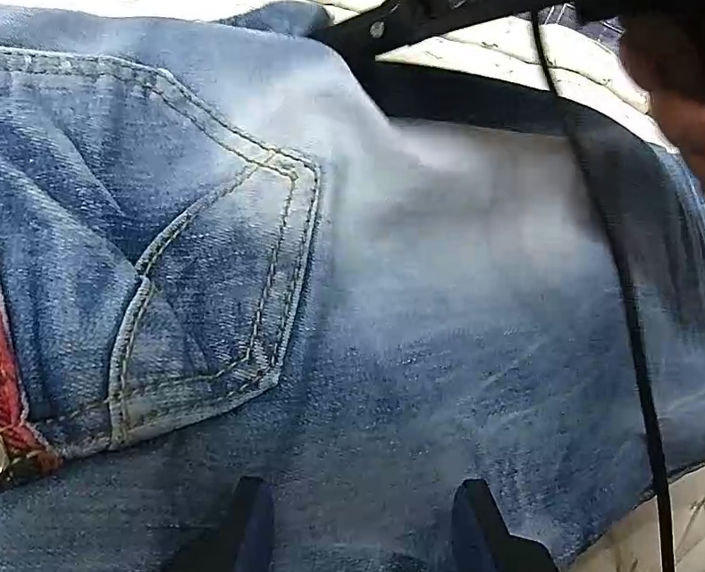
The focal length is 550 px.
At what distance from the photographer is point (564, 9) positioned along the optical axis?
1.772ft

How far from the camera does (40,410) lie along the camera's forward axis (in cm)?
9.1

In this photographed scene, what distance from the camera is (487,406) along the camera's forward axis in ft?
0.476

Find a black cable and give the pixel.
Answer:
[631, 321]

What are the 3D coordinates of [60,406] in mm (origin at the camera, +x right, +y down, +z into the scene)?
(-56, 22, 93)

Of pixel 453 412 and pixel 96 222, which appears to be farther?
pixel 453 412

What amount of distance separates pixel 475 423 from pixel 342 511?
4.5 cm

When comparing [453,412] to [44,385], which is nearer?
[44,385]

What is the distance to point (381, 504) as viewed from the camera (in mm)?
119

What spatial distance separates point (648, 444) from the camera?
0.513 ft

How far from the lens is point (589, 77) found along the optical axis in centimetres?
43.9

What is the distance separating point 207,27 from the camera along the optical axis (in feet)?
0.554

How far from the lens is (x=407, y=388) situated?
0.457ft

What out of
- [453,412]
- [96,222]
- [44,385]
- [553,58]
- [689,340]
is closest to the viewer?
[44,385]

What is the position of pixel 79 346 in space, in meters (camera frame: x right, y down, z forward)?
(-0.054, 0.011, 0.099)

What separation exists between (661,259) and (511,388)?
127mm

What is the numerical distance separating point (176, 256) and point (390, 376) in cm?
6.1

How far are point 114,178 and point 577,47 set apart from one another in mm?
494
